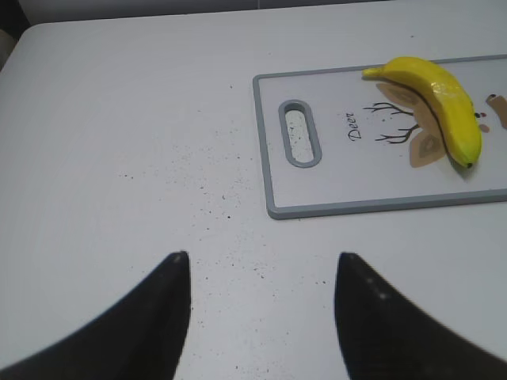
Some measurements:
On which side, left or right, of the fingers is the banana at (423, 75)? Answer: Right.
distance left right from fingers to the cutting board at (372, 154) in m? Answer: 0.124 metres right.
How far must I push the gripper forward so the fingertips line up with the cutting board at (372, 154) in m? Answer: 0.309 metres.
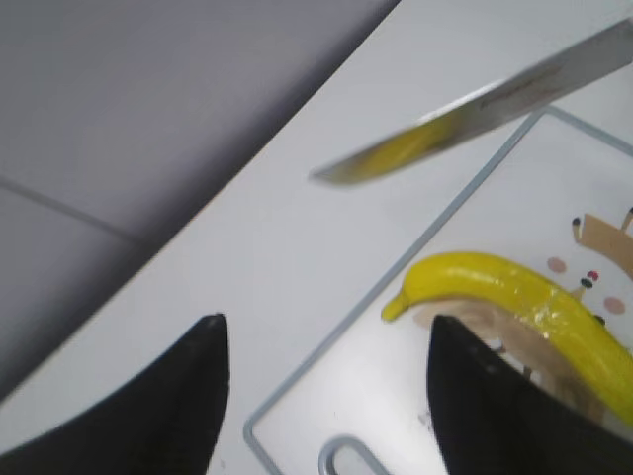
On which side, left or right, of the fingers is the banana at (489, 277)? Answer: Right.
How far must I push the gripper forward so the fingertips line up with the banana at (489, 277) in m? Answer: 0.200 metres.
